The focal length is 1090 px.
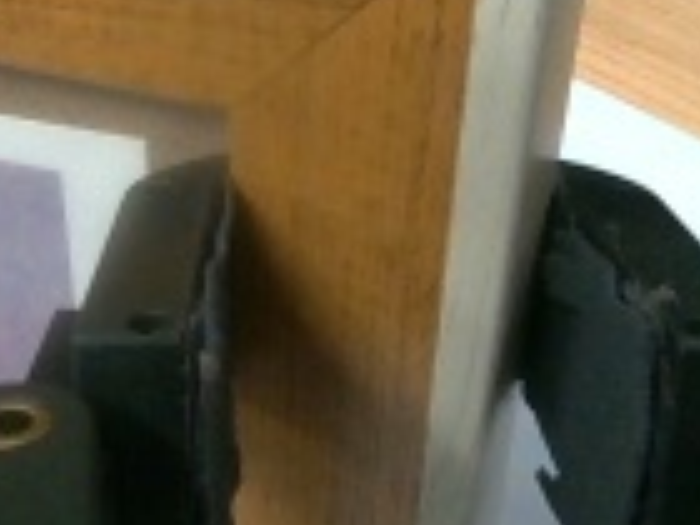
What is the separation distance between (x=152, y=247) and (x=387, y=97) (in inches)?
0.80

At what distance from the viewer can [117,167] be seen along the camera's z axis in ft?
0.319

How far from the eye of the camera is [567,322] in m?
0.089

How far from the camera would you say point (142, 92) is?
0.295 feet

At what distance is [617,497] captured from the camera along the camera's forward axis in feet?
0.267

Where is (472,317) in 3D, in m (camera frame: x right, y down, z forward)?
(0.009, 0.004, 0.085)

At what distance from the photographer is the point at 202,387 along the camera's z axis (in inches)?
2.86

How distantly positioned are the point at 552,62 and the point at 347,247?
21 mm

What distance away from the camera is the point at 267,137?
0.280 ft

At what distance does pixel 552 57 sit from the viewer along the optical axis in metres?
0.082

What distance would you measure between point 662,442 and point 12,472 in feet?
0.141

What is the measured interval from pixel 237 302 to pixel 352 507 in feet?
0.065

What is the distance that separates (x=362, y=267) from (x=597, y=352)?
1.9 cm

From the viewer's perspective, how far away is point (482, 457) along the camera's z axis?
0.311ft

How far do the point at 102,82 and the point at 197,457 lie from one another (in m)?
0.036

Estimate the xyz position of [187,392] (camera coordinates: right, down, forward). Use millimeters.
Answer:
(-11, 8, 70)

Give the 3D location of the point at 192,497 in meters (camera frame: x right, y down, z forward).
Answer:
(-0.011, 0.015, 0.072)

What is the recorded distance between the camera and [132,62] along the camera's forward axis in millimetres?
89
